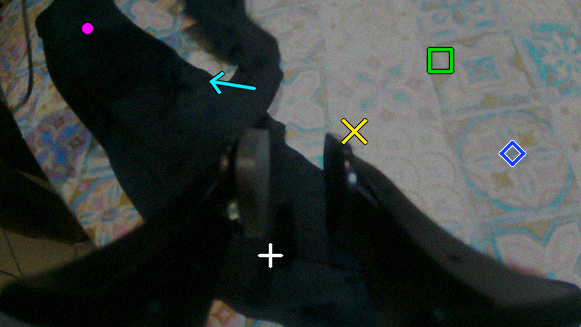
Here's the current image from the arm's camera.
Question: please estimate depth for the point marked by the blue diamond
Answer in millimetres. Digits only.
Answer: 197

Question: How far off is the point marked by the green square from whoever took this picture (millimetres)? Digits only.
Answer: 235

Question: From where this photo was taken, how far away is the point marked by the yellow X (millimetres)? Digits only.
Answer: 224

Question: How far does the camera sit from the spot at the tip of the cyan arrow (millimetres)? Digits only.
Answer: 252

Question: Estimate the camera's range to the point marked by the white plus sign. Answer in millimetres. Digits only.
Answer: 177

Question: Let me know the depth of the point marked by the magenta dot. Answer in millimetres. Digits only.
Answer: 303

